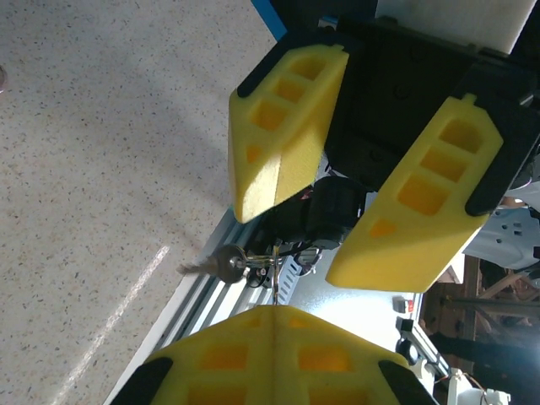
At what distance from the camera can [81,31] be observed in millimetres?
339

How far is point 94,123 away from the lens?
1.107 ft

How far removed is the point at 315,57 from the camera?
11.2 cm

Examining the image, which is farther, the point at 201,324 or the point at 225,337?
the point at 201,324

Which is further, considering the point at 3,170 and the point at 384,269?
the point at 3,170

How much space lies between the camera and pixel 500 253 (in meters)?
0.365

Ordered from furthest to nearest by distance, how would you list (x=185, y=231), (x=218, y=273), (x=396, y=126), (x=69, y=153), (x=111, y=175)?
(x=218, y=273)
(x=185, y=231)
(x=111, y=175)
(x=69, y=153)
(x=396, y=126)

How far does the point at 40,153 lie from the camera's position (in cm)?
30.0

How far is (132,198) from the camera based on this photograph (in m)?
0.356

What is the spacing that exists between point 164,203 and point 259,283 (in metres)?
0.177

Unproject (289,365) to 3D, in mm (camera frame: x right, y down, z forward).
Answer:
(4, 30, 61)

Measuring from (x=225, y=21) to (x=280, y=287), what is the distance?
41.1 centimetres

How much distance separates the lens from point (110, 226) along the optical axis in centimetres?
33.7

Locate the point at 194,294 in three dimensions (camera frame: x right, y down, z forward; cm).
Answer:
(-9.2, 11.3, 40.1)

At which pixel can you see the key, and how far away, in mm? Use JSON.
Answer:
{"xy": [226, 263], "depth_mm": 427}

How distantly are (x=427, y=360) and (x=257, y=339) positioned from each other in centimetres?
90.0

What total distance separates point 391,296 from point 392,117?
2.315 ft

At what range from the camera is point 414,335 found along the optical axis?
29.05 inches
